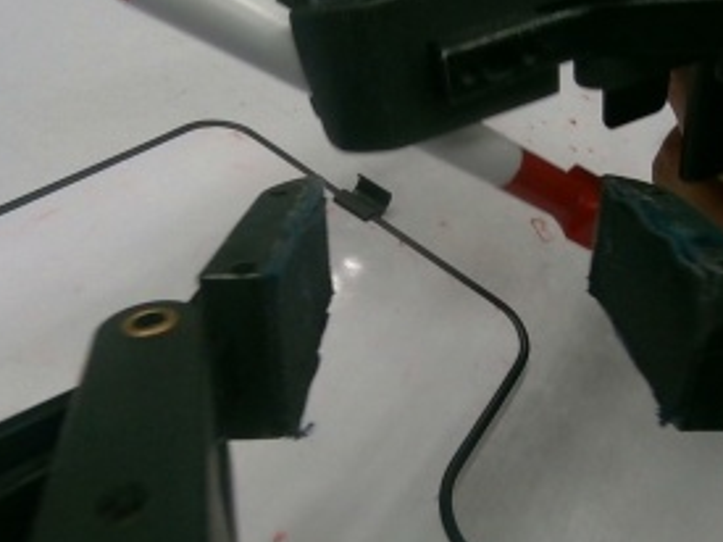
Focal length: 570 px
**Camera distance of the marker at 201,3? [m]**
0.09 meters.

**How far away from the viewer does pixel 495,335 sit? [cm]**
20 centimeters.

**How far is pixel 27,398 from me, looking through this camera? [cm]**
16 centimeters.

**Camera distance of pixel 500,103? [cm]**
9 centimeters.

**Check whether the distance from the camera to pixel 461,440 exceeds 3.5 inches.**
Yes.

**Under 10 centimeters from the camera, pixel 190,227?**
No.

